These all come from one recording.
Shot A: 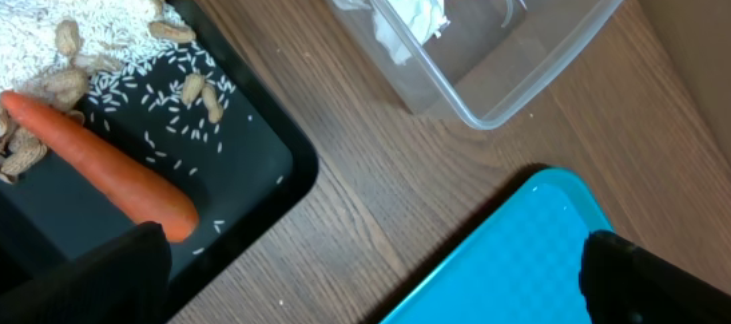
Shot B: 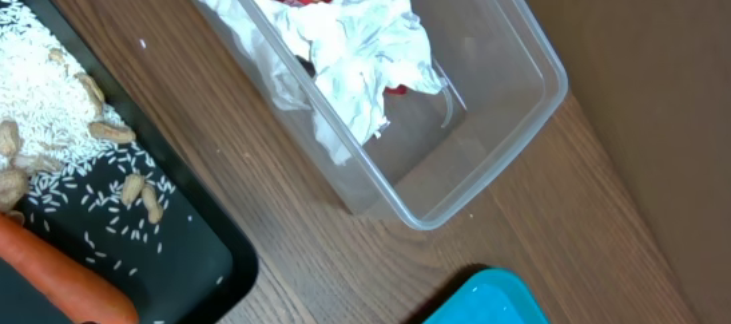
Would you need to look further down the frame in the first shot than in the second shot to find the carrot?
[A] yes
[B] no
[B]
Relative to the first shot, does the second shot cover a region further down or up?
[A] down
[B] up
[B]
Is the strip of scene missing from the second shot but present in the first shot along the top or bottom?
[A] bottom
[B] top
[A]
